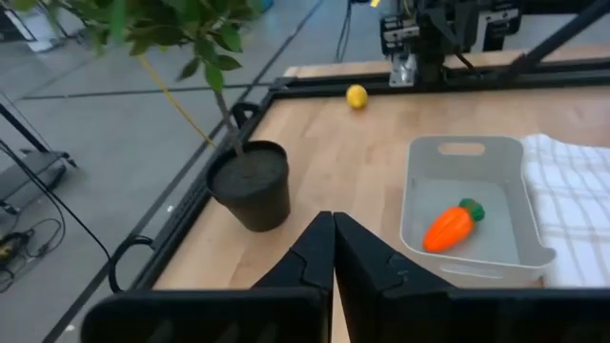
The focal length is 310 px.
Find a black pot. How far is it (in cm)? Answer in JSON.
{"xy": [254, 196], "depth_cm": 39.6}
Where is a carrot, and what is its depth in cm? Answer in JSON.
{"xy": [452, 227], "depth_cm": 36.9}
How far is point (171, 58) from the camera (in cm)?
391.7
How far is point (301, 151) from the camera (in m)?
0.601
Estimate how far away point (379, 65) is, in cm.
78.2
